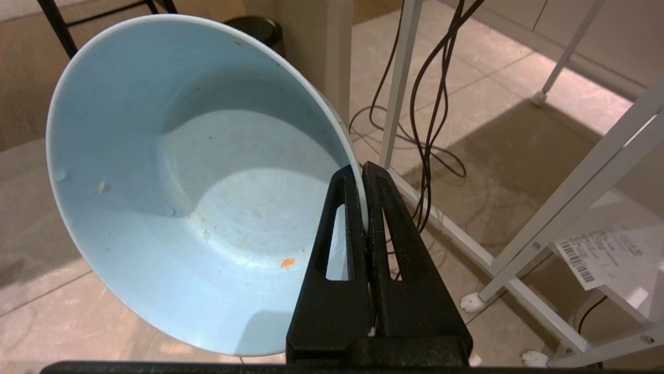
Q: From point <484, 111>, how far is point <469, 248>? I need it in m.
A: Around 0.661 metres
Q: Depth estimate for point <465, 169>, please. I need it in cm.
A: Around 101.3 centimetres
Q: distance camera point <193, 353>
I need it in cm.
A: Around 72.8 centimetres
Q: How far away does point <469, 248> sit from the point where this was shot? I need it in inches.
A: Around 27.6 inches
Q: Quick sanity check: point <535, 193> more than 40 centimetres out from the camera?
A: Yes
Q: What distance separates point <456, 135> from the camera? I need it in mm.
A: Around 1100 millimetres
